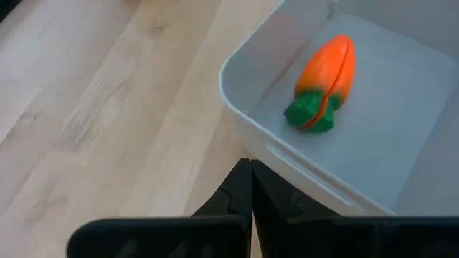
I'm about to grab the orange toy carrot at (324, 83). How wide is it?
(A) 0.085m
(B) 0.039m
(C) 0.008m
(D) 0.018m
(B) 0.039m
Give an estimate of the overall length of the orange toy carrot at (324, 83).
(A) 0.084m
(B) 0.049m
(A) 0.084m
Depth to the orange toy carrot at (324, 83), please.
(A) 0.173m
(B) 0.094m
(A) 0.173m
